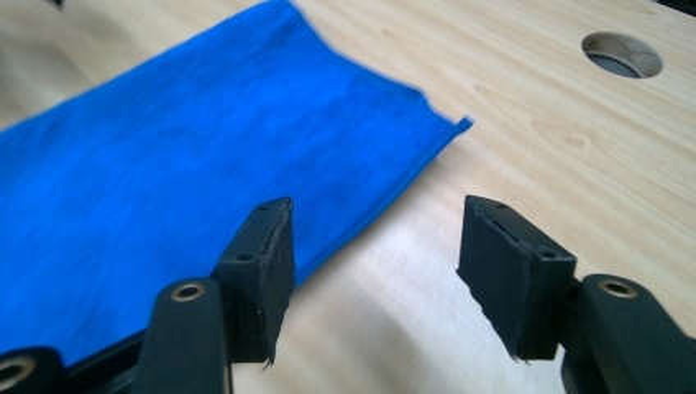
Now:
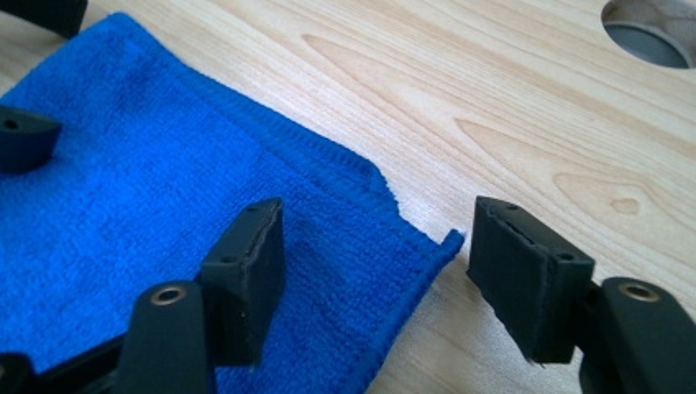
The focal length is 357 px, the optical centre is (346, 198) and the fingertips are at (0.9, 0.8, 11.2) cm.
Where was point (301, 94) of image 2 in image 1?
[378, 61]
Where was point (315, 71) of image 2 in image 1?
[389, 50]
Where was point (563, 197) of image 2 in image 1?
[537, 133]
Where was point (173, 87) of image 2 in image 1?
[307, 38]
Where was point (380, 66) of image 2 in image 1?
[430, 52]
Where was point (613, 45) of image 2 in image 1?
[586, 59]
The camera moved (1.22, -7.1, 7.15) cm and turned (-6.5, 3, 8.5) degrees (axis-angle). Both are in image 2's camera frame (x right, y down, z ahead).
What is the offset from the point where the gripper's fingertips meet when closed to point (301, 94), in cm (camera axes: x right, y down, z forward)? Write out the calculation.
In image 1: (378, 61)
Lens distortion: small
Corrected for the turn = (378, 61) rotated by (6.5, -3, -8.5) degrees = (336, 11)
Disparity in y = 11 - 94 = -83 px
Pixels from centre = 11 - 198 = -187 px
Depth = (focal length * move down - pixels from centre * move ahead) / disparity = (357 * (-7.1) - (-187) * 7.15) / (-83) = (-2534.7 - (-1337.05)) / (-83) = -1197.65 / (-83) = 14.4 cm
Right of the camera = (x - centre x) * depth / focal length = (301 - 346) * 14.4 / 357 = -1.8 cm
Down from the camera = (y - centre y) * depth / focal length = (94 - 198) * 14.4 / 357 = -4.2 cm
Offset = (right, down, depth) - fingertips = (-1.8, -4.2, 14.4) - (0.9, 0.8, 11.2) = (-2.7, -5.0, 3.2) cm
Between the fingers? no
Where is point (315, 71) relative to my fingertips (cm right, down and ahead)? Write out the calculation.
In image 1: (389, 50)
Lens distortion: small
Corrected for the turn = (389, 50) rotated by (6.5, -3, -8.5) degrees = (345, -3)
Disparity in y = -3 - 71 = -74 px
Pixels from centre = -3 - 198 = -201 px
Depth = (focal length * move down - pixels from centre * move ahead) / disparity = (357 * (-7.1) - (-201) * 7.15) / (-74) = (-2534.7 - (-1437.15)) / (-74) = -1097.55 / (-74) = 14.8 cm
Right of the camera = (x - centre x) * depth / focal length = (315 - 346) * 14.8 / 357 = -1.3 cm
Down from the camera = (y - centre y) * depth / focal length = (71 - 198) * 14.8 / 357 = -5.3 cm
Offset = (right, down, depth) - fingertips = (-1.3, -5.3, 14.8) - (0.9, 0.8, 11.2) = (-2.2, -6.1, 3.6) cm
Between the fingers? no
